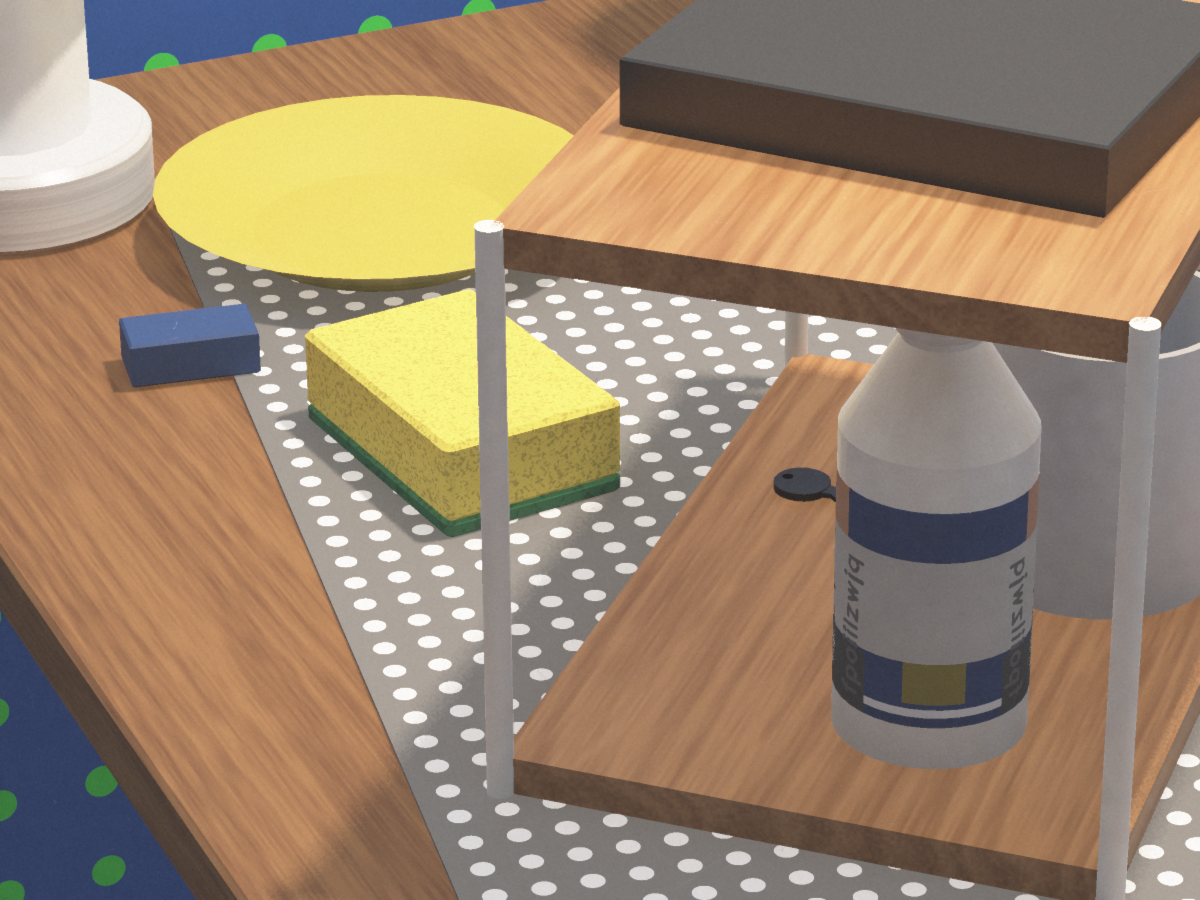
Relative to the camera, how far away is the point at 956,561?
1.26 m

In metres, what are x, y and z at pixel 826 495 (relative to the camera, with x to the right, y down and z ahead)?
(0.080, 0.016, 1.454)

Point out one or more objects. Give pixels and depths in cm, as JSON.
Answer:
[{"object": "sponge", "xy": [429, 418], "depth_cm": 146.1}, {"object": "plate", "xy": [355, 187], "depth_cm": 171.9}]

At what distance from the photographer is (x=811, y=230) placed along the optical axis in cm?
121.6

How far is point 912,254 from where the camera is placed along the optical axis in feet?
3.94

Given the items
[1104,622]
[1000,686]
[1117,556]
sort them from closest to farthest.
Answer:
1. [1117,556]
2. [1000,686]
3. [1104,622]

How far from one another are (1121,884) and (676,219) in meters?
0.24

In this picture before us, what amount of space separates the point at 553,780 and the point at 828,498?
20.0cm

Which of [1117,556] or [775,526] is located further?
[775,526]

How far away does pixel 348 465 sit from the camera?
59.37 inches

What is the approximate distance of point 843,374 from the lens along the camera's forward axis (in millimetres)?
1542

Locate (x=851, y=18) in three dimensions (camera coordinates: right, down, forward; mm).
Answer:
(79, -136, 1302)

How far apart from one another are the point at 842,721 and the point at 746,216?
18.0cm

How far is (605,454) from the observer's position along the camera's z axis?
1.48 metres

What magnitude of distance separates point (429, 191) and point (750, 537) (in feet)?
1.11

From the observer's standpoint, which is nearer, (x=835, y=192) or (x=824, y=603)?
(x=835, y=192)

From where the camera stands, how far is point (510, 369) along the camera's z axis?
4.905ft

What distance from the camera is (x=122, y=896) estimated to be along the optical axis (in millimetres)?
2115
